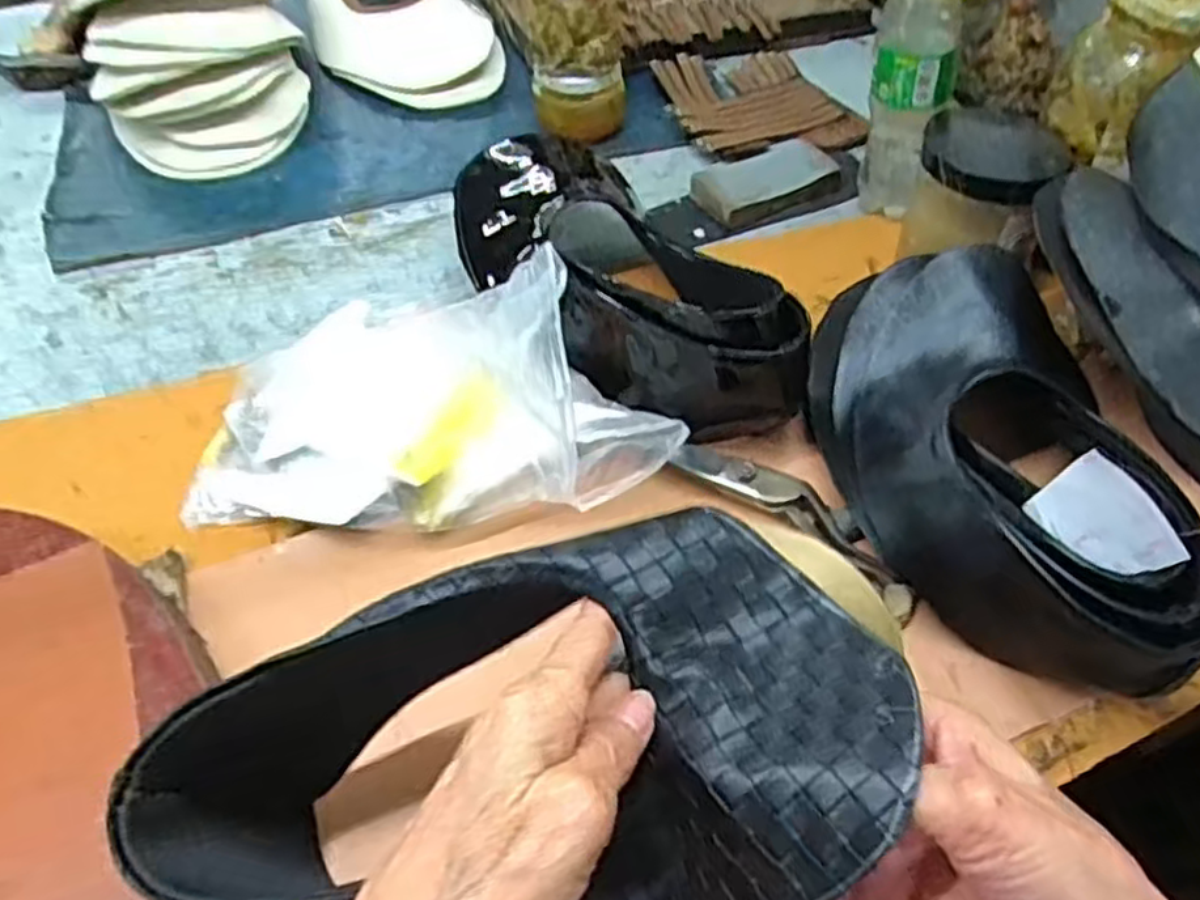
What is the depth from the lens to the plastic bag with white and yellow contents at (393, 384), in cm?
45.6
